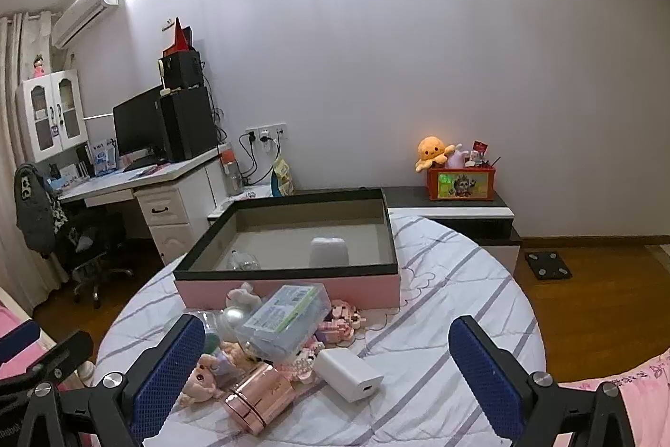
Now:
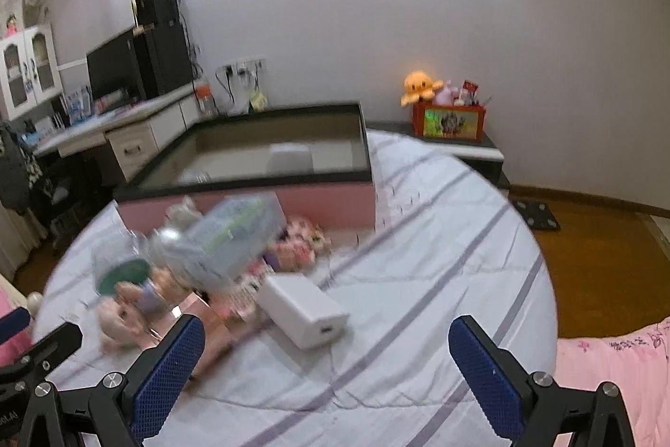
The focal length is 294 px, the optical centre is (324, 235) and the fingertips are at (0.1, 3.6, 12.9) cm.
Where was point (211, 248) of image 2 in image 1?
[277, 330]
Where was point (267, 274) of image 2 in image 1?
[319, 348]
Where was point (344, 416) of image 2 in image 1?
out of view
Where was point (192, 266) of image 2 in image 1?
[261, 343]
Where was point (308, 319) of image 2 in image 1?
[355, 381]
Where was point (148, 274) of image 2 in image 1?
[219, 345]
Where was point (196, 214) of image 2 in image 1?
[254, 297]
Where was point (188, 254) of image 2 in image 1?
[256, 333]
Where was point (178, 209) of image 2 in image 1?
[238, 292]
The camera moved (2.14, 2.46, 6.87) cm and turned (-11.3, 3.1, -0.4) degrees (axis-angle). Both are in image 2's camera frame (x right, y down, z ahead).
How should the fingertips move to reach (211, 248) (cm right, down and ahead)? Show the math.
Same point in image 1: (277, 330)
Lens distortion: too large to triangulate
Depth by eye ~ 18.1 cm
Right of the camera ~ -7.4 cm
Down from the camera ~ 0.9 cm
Offset = (right, down, depth) - fingertips = (-7.4, 0.9, 18.1) - (0.1, 3.6, 12.9) = (-7.5, -2.7, 5.2) cm
Would closing now pinch that exact spot? no
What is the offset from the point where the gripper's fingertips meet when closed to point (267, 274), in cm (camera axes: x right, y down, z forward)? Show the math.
Same point in image 1: (319, 348)
Lens distortion: small
With the camera's turn undone = (319, 348) rotated by (11.3, -3.1, 0.4) degrees = (303, 285)
Shift in x = 303 - 267 = 36 px
Pixels from centre = 303 - 324 = -21 px
Depth = (focal length * move right - pixels from centre * move ahead) / shift = (294 * 2.14 - (-21) * 6.87) / 36 = (629.16 - (-144.27)) / 36 = 773.43 / 36 = 21.5 cm
Right of the camera = (x - centre x) * depth / focal length = (267 - 324) * 21.5 / 294 = -4.2 cm
Down from the camera = (y - centre y) * depth / focal length = (274 - 235) * 21.5 / 294 = 2.9 cm
Offset = (right, down, depth) - fingertips = (-4.2, 2.9, 21.5) - (0.1, 3.6, 12.9) = (-4.3, -0.7, 8.6) cm
Would closing now pinch that exact spot? no
